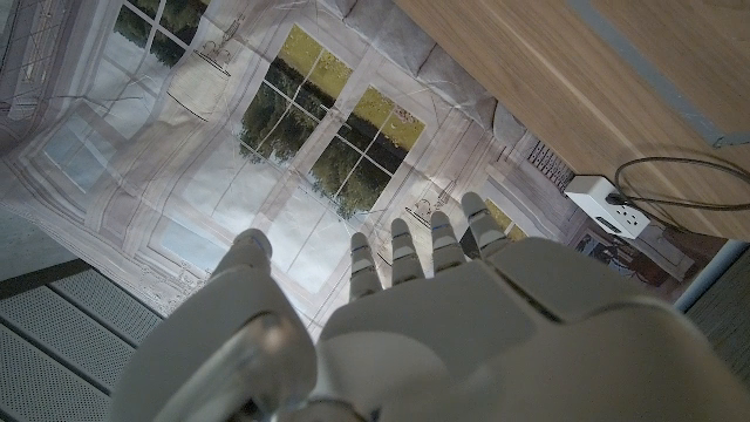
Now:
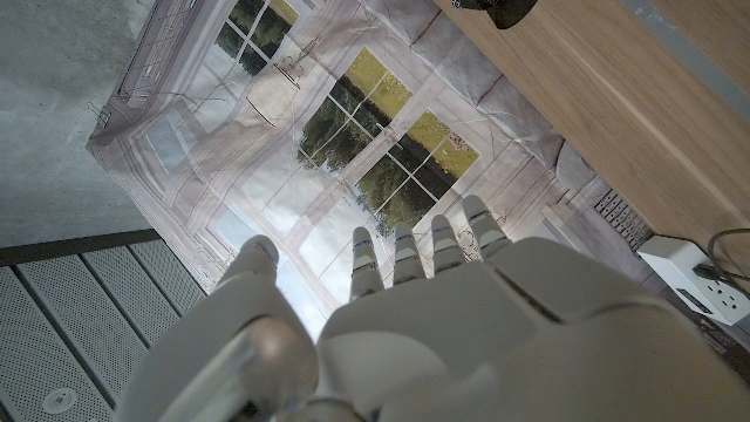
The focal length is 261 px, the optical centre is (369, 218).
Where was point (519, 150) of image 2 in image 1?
[460, 116]
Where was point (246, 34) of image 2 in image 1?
[153, 18]
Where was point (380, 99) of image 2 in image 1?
[320, 79]
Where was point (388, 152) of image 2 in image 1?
[337, 134]
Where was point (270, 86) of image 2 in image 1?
[194, 76]
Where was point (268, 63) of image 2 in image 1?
[188, 51]
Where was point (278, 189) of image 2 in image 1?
[225, 189]
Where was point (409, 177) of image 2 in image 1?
[362, 156]
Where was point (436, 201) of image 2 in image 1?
[391, 175]
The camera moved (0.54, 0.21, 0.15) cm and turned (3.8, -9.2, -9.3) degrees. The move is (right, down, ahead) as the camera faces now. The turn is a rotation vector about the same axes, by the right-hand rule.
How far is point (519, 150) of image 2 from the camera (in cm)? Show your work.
Same point in image 1: (460, 116)
Lens distortion: small, but non-square pixels can throw off triangulation
Depth by eye ~ 52.3 cm
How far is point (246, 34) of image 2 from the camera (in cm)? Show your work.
Same point in image 1: (153, 18)
Lens distortion: small, but non-square pixels can throw off triangulation
Depth by eye ~ 67.1 cm
